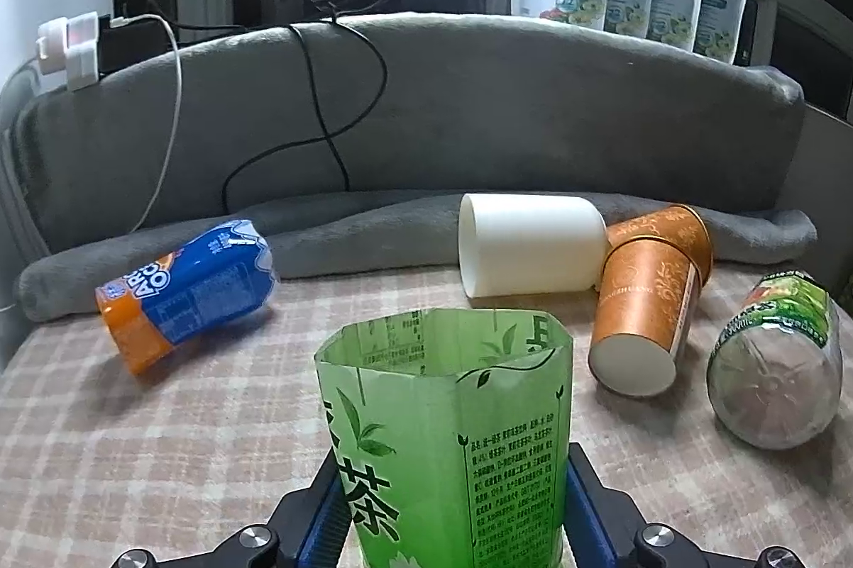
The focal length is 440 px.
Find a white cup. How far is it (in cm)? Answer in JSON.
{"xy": [519, 244], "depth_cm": 27.4}
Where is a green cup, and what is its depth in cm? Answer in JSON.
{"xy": [448, 410], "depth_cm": 7.8}
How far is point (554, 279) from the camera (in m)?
0.29
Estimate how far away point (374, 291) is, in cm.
32.1
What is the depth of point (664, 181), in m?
0.37
